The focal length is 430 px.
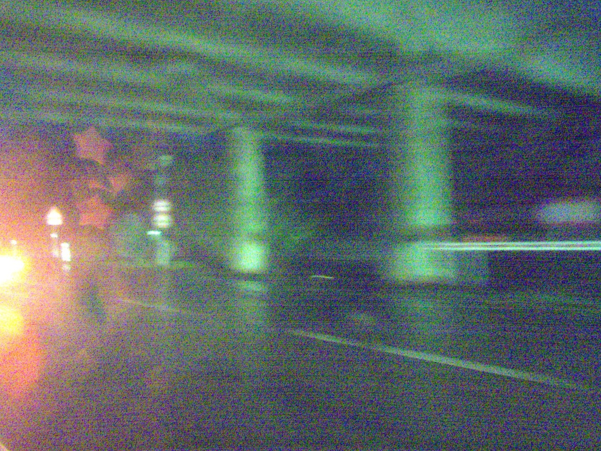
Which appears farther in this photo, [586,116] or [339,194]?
[339,194]

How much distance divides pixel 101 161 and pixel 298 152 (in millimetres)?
16279

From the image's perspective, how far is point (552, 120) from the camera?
59.7ft

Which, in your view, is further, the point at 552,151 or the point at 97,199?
the point at 97,199

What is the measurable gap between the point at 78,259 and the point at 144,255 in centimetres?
404

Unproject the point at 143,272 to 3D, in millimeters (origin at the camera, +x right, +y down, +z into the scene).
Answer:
(-5912, 1703, 15875)

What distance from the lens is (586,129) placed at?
1868cm

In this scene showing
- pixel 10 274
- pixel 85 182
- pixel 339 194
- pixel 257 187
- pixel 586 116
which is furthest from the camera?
pixel 85 182

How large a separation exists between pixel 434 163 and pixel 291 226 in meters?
12.3

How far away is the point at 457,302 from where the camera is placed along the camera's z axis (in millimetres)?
9668

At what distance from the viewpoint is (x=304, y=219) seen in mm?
23185

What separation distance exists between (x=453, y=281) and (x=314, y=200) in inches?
516

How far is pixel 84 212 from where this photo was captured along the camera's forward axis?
108 ft

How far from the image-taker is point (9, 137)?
147 feet

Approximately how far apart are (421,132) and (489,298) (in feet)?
15.1

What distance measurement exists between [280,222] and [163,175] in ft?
48.2

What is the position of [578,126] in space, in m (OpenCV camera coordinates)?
(12.03, -4.15, 18.76)

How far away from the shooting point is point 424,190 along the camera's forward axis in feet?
37.2

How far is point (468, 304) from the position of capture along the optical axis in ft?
31.1

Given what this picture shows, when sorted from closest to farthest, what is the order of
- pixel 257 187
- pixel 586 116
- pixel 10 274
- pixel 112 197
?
pixel 10 274 → pixel 257 187 → pixel 586 116 → pixel 112 197

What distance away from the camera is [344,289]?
36.2 feet

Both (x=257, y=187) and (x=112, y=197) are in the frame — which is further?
(x=112, y=197)

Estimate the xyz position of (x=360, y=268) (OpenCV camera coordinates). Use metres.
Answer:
(2.33, 1.64, 16.54)
